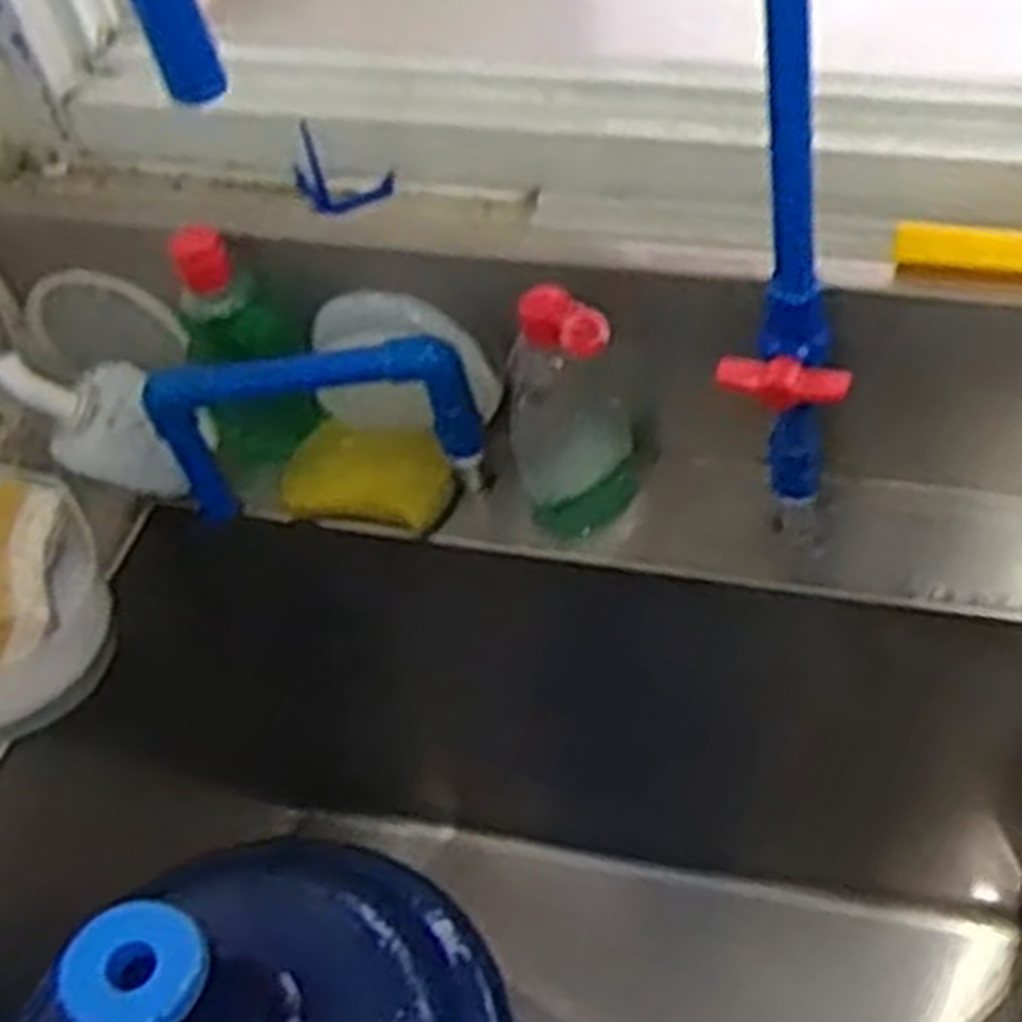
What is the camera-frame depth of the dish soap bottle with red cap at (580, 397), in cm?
79.5
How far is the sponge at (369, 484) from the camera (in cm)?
84.6
